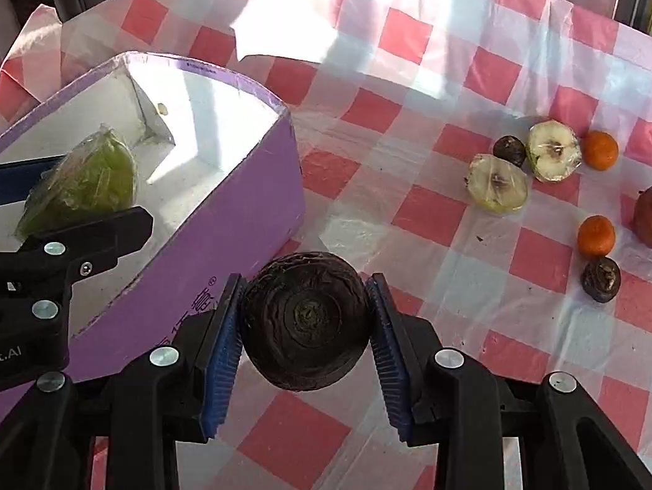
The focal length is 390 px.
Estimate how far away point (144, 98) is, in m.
0.409
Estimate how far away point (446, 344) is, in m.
0.255
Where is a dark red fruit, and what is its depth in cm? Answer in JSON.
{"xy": [304, 321], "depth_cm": 9.8}
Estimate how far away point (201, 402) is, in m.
0.067
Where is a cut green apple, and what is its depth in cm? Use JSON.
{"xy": [553, 147], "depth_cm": 33.7}
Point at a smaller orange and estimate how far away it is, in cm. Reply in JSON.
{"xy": [595, 237], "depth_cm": 26.9}
